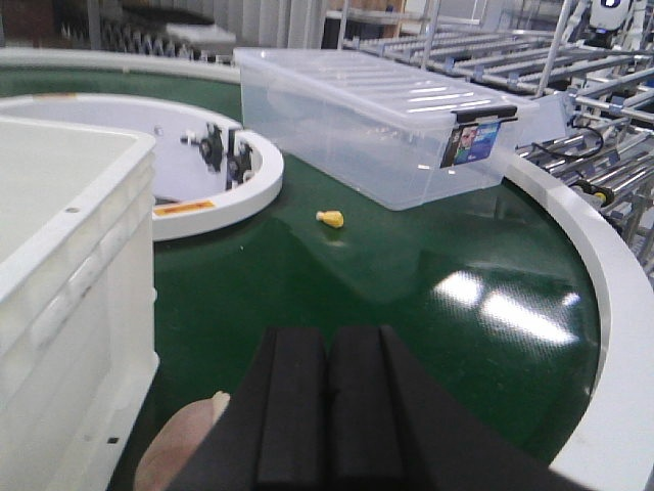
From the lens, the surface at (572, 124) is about 1.50 metres away.
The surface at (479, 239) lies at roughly 0.81 metres from the camera.
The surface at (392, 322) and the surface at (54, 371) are 0.37 metres apart.
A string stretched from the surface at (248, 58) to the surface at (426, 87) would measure 0.40 metres.
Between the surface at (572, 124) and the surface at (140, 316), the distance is 1.42 metres.
